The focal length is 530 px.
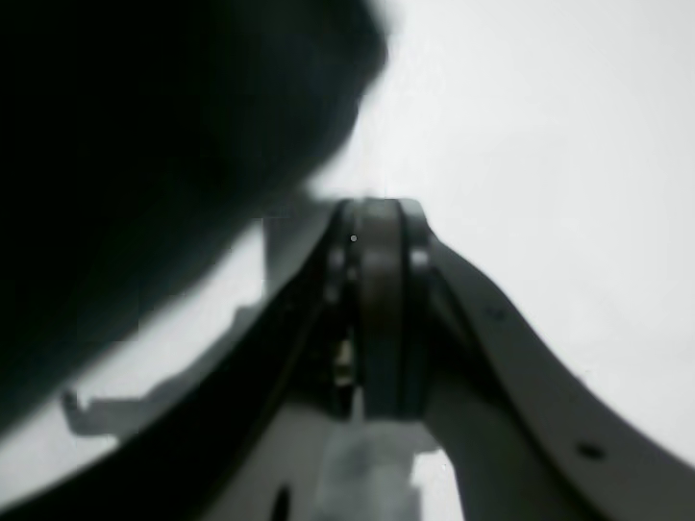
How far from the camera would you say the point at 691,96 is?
178 millimetres

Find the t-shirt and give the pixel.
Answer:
(11, 152)

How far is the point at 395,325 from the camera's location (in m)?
0.096

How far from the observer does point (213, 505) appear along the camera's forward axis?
0.051 meters

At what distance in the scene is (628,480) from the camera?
0.051 m
